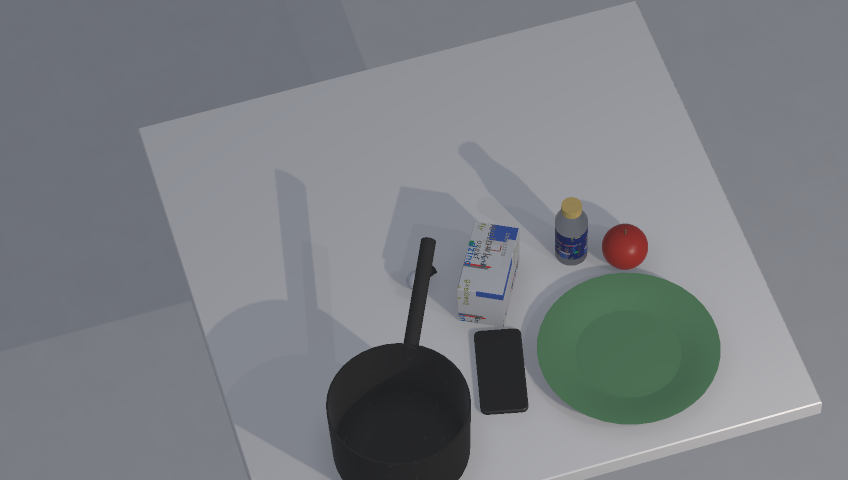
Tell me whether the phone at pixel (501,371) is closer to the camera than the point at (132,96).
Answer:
Yes
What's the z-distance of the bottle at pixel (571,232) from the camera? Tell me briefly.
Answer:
4.4 m or so.
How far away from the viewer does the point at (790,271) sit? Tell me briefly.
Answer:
Looks like 5.4 m.
